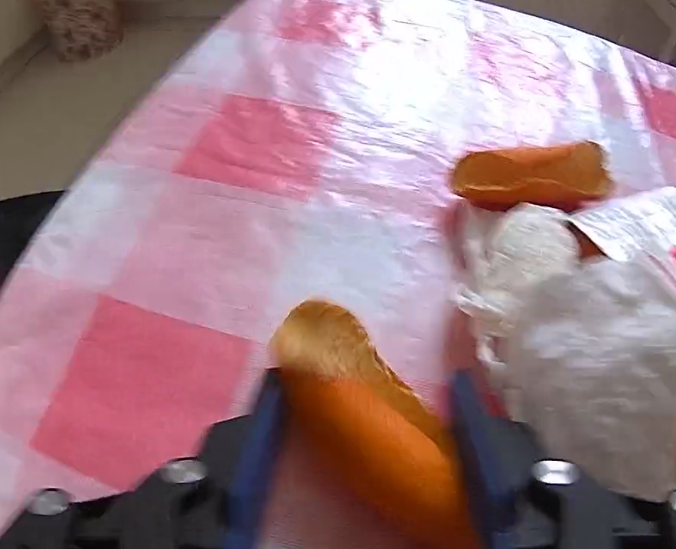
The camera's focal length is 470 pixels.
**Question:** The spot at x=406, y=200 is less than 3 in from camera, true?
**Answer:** No

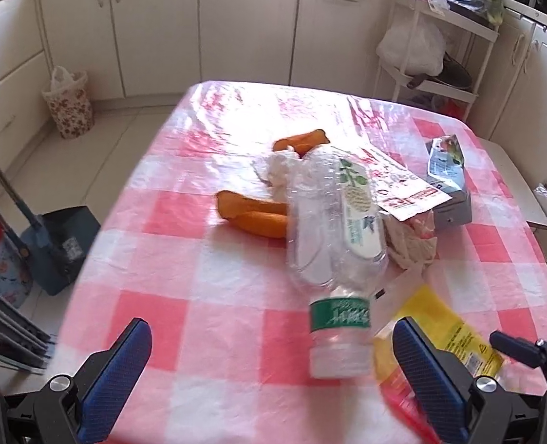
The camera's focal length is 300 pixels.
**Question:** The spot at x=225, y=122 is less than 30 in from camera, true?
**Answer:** Yes

